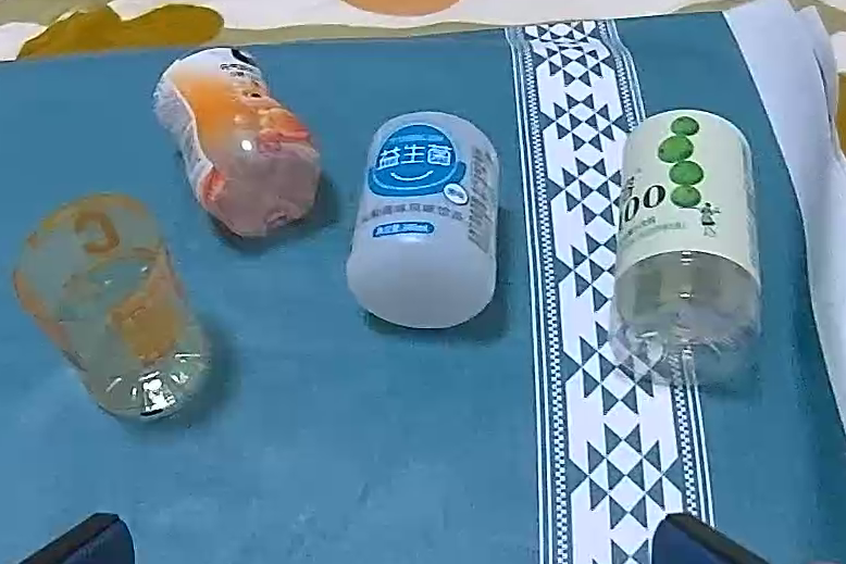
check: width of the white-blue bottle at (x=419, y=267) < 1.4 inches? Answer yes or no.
no

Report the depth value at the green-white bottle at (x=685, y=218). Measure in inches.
about 12 inches

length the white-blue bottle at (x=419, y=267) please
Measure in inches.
about 4 inches

